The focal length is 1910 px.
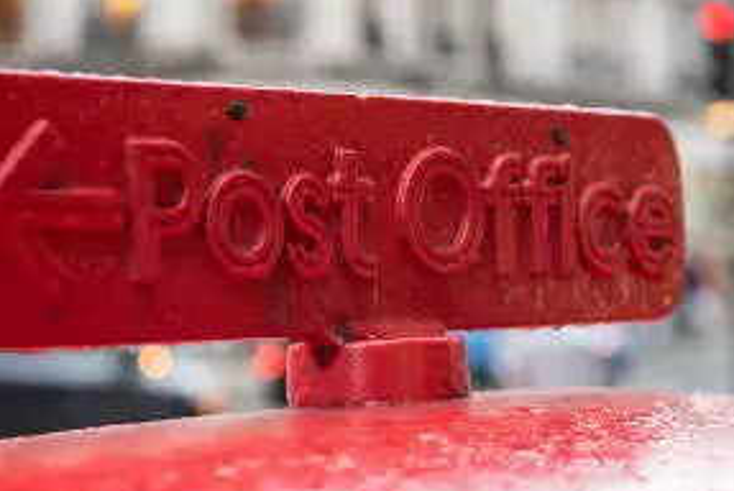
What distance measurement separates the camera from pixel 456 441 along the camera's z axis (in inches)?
66.1

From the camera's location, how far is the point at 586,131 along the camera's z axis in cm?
212

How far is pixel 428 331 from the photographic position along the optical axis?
1964 millimetres

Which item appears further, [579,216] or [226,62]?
[226,62]

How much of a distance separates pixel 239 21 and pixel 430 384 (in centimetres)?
2911

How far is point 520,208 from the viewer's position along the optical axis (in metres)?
2.05

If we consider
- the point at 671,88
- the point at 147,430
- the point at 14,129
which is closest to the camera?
the point at 14,129

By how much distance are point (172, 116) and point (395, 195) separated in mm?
292

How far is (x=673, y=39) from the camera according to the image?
133 ft

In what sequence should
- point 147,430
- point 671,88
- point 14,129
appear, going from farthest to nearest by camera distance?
point 671,88
point 147,430
point 14,129

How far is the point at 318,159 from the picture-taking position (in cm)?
184

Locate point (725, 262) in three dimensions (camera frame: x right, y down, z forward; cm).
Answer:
(778, 36, 4114)

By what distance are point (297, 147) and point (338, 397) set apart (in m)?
0.27

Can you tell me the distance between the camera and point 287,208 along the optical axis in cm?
181

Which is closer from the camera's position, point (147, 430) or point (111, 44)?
point (147, 430)

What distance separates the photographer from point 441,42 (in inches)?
1326

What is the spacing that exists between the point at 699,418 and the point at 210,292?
0.55 metres

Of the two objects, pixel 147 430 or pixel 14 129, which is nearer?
pixel 14 129

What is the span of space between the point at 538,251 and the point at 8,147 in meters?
0.70

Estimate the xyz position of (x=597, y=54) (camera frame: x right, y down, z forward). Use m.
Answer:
(4.64, -3.85, 38.32)

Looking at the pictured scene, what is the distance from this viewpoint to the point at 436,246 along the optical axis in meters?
1.96

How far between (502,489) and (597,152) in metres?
0.73

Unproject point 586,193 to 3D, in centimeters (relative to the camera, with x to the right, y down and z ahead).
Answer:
(25, -6, 213)
